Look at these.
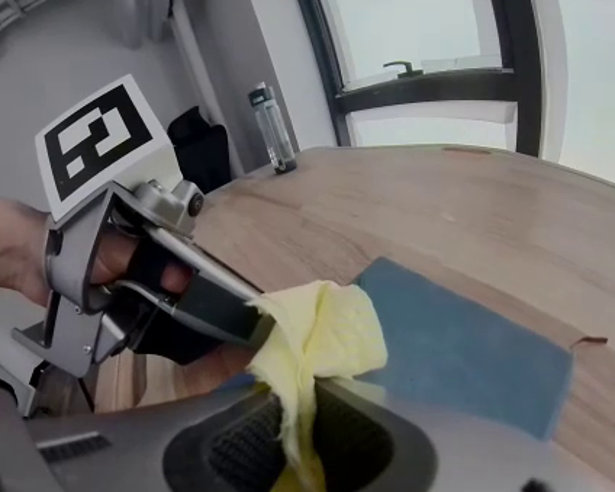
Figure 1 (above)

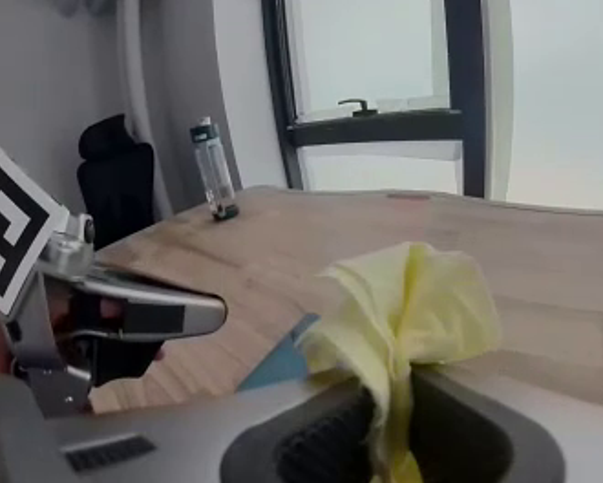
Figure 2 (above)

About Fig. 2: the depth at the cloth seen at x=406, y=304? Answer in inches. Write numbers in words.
Four inches
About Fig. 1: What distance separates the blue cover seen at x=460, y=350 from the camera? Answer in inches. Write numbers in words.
Four inches
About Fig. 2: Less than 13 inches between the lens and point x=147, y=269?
Nope
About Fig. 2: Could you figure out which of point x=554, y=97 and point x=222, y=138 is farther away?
Point x=222, y=138
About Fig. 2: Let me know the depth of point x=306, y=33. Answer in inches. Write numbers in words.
Forty-four inches
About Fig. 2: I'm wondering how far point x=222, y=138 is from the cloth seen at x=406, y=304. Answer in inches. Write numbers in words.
Fifty-one inches
